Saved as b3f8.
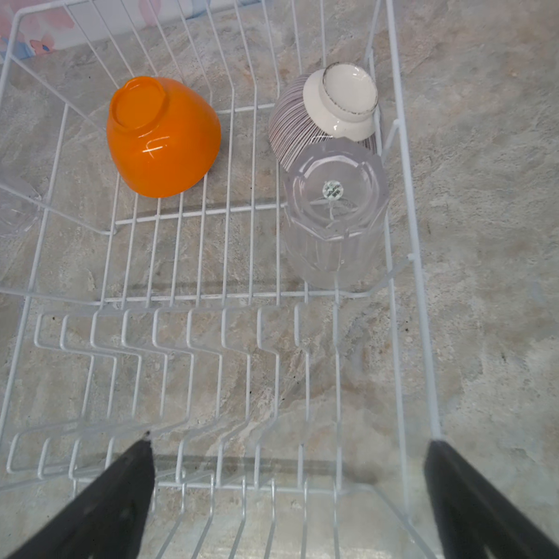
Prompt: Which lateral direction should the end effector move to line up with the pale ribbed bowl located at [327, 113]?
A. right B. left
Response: A

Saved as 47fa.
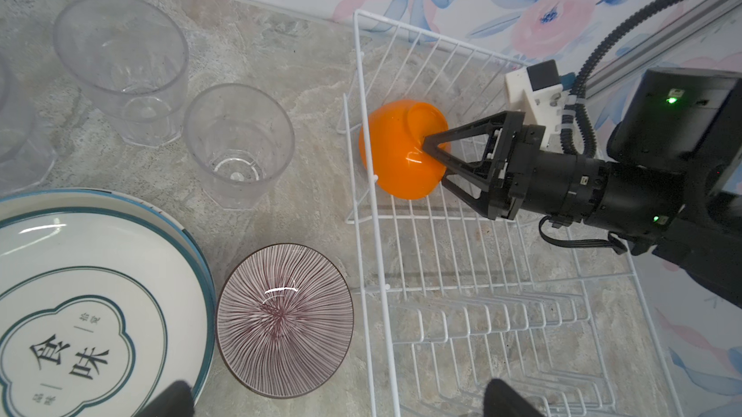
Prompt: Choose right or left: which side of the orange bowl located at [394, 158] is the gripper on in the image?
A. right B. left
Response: B

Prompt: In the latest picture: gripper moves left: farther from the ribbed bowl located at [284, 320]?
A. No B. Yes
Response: A

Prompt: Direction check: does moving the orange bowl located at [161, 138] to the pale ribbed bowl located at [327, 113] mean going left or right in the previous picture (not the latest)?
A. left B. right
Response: B

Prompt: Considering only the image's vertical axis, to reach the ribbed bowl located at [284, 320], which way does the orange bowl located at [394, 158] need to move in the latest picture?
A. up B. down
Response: B

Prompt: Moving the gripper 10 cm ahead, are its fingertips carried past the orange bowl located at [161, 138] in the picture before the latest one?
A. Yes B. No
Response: B

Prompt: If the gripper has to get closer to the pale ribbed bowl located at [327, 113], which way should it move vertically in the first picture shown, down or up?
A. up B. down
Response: A

